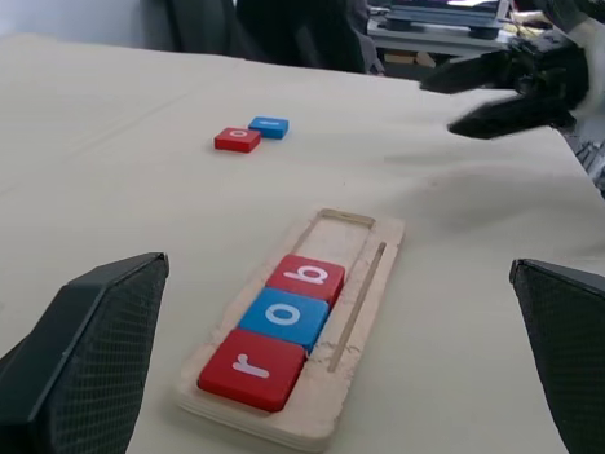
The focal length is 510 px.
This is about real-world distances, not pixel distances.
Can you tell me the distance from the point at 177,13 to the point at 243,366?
114.5cm

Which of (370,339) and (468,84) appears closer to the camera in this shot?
(370,339)

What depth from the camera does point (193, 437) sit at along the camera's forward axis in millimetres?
174

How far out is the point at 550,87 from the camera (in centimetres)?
34.7

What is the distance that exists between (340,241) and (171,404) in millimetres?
135

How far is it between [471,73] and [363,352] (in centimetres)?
28.1

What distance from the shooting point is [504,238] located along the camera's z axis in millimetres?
318

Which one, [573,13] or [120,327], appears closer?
[120,327]

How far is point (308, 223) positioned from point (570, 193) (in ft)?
0.723

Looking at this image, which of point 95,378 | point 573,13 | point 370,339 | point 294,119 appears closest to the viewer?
point 95,378

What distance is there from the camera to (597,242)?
31.9 cm

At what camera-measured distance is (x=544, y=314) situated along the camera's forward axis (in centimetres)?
8.8

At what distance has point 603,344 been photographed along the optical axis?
7.2cm

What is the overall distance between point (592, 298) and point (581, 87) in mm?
322

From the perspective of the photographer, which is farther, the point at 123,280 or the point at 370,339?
the point at 370,339

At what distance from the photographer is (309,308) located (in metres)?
0.213

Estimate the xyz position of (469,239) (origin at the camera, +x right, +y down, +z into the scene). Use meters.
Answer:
(0.103, 0.008, 0.314)

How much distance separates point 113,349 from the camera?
72 millimetres

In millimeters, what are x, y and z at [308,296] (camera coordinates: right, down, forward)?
(2, 31, 221)

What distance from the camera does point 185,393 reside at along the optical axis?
6.87 inches

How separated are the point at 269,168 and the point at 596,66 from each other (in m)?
0.236

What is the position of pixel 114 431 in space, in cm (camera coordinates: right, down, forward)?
(-2.8, 3.0, 7.3)

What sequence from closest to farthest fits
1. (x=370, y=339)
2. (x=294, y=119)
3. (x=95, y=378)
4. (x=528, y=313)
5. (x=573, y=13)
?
(x=95, y=378) → (x=528, y=313) → (x=370, y=339) → (x=573, y=13) → (x=294, y=119)
